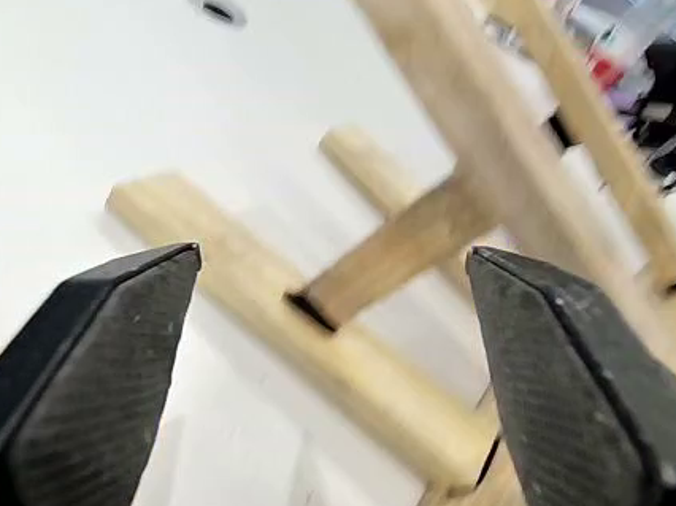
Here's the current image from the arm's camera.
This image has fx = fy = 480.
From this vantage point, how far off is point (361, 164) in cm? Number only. 37.3
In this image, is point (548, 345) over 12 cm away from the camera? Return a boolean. False
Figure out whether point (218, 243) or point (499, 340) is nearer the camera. point (499, 340)
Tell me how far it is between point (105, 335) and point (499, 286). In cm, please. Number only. 6.2
